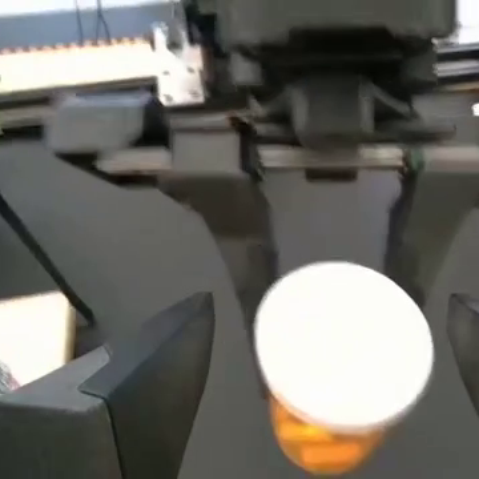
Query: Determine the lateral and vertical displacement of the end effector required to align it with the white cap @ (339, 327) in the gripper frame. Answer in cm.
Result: 0.2 cm right, 0.3 cm down
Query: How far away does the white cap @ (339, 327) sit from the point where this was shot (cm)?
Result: approximately 11.1 cm
